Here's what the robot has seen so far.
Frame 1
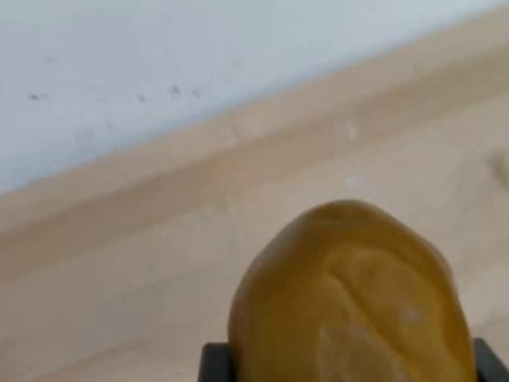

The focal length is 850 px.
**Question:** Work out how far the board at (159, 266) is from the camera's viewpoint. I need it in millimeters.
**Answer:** 388 mm

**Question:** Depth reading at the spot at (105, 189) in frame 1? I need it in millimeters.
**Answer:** 406 mm

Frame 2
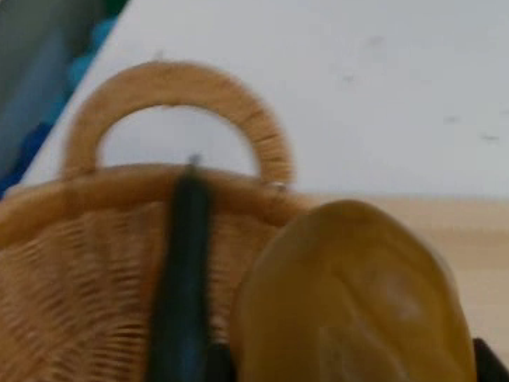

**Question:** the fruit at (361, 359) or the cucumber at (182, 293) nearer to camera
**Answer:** the fruit

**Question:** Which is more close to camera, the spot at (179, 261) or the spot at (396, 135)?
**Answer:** the spot at (179, 261)

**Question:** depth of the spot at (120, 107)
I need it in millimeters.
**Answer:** 379 mm

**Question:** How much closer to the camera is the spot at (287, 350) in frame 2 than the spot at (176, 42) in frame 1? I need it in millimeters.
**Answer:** 305 mm

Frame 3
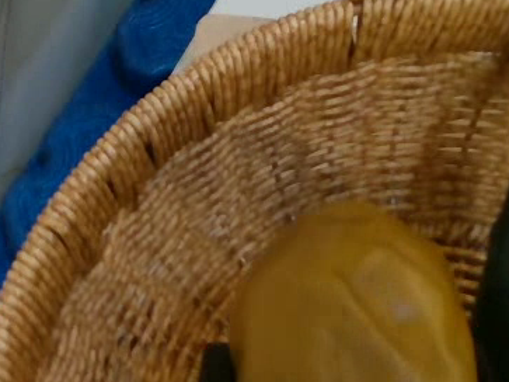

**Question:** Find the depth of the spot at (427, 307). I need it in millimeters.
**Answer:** 155 mm

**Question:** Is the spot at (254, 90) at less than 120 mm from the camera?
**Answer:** no

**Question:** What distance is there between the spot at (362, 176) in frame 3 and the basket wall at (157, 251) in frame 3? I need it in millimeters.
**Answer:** 74 mm

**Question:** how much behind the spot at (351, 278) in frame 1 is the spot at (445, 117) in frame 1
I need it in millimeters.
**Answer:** 268 mm

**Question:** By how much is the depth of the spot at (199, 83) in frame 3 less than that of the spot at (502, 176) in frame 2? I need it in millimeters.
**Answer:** 283 mm

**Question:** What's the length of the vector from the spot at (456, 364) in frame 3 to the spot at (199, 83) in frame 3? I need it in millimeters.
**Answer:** 119 mm

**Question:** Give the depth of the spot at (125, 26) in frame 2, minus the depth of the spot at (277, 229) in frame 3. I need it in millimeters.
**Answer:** 306 mm

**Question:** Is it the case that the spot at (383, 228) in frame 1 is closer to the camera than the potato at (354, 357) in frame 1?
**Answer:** no

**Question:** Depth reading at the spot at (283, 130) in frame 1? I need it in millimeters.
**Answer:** 422 mm

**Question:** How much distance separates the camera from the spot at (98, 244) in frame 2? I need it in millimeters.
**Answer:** 415 mm

